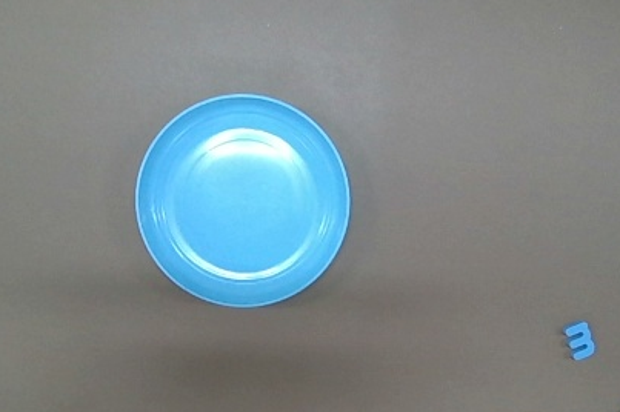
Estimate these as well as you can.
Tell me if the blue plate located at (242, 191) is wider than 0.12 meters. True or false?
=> true
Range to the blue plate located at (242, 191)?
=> Its depth is about 56.6 centimeters.
